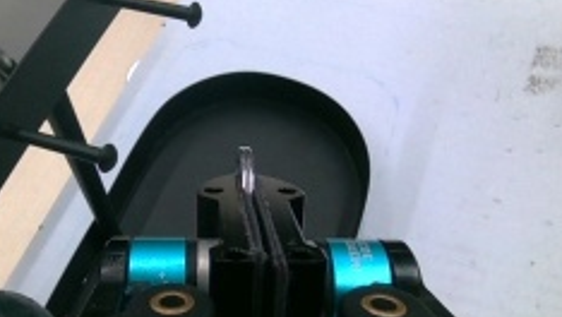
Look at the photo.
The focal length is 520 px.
sensor-to-tray at (339, 133) distance: 14.8 inches.
sensor-to-point at (118, 142) distance: 14.6 inches.
sensor-to-point at (383, 106) distance: 15.8 inches.
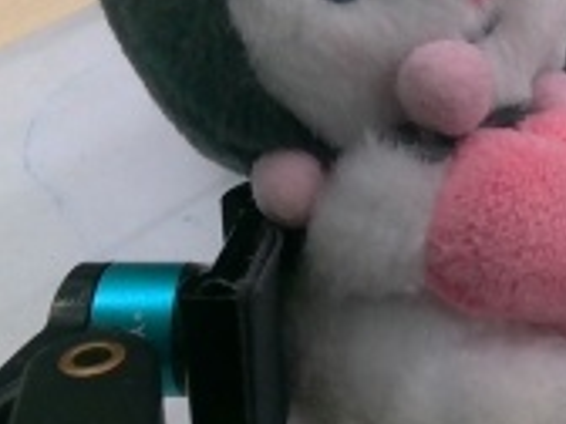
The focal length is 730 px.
sensor-to-point at (203, 378) distance: 3.0 inches.
sensor-to-point at (186, 280) distance: 3.3 inches.
sensor-to-point at (429, 28) distance: 2.4 inches.
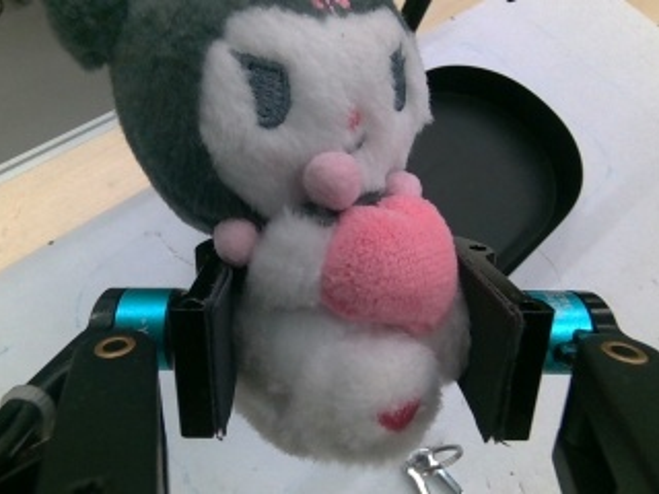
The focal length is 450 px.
sensor-to-point at (565, 326) distance: 3.1 inches.
sensor-to-point at (178, 315) distance: 2.8 inches.
sensor-to-point at (291, 429) distance: 3.1 inches.
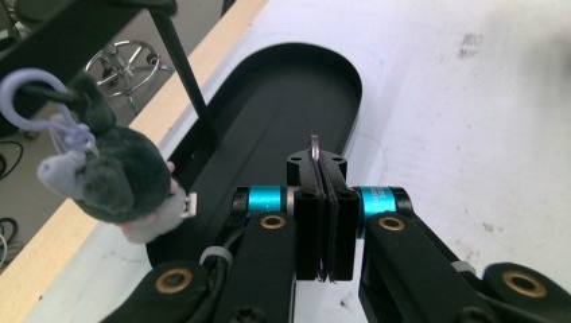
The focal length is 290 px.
sensor-to-point at (173, 240) distance: 10.6 inches.
sensor-to-point at (18, 59) distance: 4.9 inches.
sensor-to-point at (458, 205) distance: 10.5 inches.
